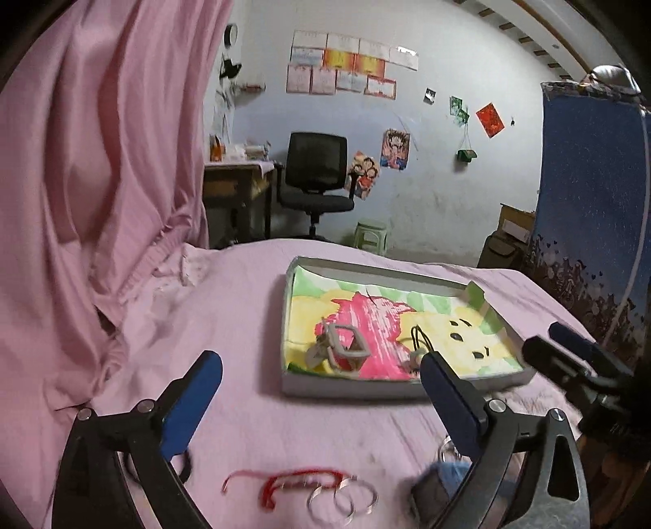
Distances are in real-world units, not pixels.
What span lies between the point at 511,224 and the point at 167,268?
195.0 cm

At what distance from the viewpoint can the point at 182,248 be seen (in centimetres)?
68.7

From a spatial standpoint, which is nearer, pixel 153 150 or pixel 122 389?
pixel 122 389

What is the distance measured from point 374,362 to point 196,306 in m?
0.233

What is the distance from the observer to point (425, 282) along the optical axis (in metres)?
0.440

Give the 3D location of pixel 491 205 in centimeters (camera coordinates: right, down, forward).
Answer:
(186.7, -86.1, 220.2)

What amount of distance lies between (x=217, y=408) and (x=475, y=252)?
2937mm

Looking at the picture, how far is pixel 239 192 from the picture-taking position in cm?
90.5

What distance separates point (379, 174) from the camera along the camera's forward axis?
6.589 ft

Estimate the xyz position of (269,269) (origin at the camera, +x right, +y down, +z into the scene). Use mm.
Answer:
(-90, -24, 427)

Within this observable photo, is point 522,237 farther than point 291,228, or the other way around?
point 291,228

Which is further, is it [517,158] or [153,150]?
[517,158]

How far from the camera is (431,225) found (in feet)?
7.407

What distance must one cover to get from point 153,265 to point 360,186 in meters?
1.842

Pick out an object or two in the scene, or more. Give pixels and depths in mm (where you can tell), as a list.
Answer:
- red cord [285, 482]
- pink sheet [244, 309]: 308 mm

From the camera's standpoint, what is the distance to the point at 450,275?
1.957 ft

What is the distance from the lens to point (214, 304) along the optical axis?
0.310m

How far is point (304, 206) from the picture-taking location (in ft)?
5.048
